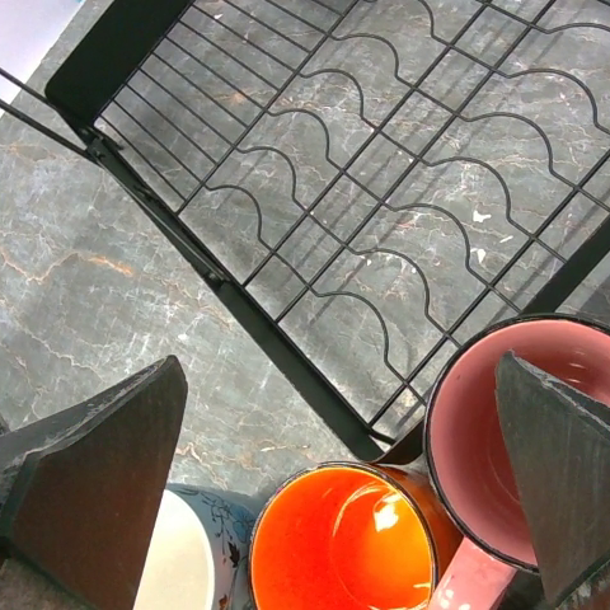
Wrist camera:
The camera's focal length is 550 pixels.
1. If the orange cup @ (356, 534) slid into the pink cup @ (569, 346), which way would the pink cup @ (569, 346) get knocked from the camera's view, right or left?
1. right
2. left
1
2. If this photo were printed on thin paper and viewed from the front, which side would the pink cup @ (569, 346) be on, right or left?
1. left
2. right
2
